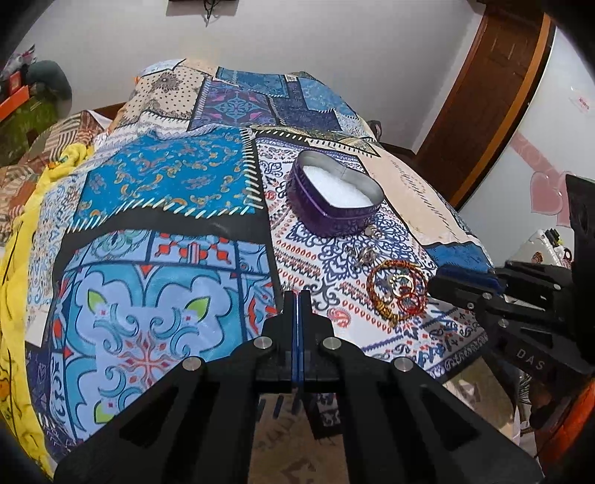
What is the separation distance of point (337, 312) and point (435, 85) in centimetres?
228.2

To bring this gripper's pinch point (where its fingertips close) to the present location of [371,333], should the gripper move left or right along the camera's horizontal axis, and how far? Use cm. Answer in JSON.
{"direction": "right", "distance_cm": 5.2}

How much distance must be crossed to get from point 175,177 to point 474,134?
79.68 inches

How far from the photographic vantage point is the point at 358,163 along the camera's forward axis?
0.336 m

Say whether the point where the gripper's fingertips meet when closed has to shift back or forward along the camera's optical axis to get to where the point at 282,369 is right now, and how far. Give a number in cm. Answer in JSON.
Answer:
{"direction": "back", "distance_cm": 6.0}

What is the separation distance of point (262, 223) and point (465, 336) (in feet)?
0.667

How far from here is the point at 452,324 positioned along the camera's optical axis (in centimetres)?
15.2

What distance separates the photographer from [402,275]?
0.191m

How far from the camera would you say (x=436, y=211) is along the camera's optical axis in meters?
0.318

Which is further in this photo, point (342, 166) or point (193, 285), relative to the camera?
point (342, 166)

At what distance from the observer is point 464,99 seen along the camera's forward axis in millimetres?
1295

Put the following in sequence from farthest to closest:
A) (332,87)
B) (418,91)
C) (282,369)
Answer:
1. (418,91)
2. (332,87)
3. (282,369)

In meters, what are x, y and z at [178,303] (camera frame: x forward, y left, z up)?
(0.128, 0.076, -0.040)

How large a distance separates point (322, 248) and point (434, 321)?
0.116 meters

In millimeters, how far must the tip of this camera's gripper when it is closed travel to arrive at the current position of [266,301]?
37

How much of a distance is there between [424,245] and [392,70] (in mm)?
1790

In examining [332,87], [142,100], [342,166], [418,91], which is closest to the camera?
[342,166]

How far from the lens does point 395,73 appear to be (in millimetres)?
1325

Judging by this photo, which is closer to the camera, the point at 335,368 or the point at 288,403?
the point at 335,368

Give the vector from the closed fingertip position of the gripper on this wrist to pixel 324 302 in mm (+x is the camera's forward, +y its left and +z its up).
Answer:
(31, -19, -11)

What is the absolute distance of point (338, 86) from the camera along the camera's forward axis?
1363mm

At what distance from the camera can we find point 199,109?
1.472ft

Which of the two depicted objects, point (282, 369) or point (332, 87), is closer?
point (282, 369)

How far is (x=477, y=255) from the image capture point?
256mm

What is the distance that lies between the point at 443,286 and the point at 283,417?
13.2 cm

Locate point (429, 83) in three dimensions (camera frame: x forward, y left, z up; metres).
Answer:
(1.420, -1.160, 1.378)

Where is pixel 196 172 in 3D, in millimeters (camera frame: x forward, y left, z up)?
(234, 115, 77)
